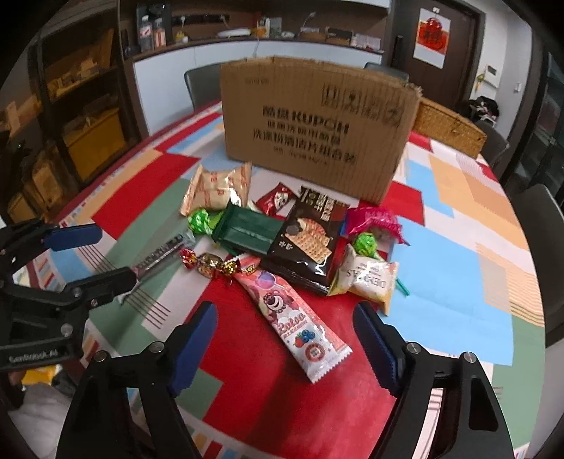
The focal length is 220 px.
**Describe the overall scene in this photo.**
A pile of wrapped snacks and candies sits on a round table with a colourful patchwork surface. Black robotic grippers reach in from the edges of the view. Chairs, shelves, a counter and a door can be seen around the table.

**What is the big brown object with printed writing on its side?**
It is a cardboard box.

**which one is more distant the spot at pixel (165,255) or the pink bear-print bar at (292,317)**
spot at pixel (165,255)

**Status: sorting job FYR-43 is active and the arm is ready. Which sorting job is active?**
The active sorting job is FYR-43.

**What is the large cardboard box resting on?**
It is resting on the round table with the multicoloured patchwork top.

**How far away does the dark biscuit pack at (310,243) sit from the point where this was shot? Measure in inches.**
7.7

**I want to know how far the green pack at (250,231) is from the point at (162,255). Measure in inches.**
3.6

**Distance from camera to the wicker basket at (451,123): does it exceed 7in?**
yes

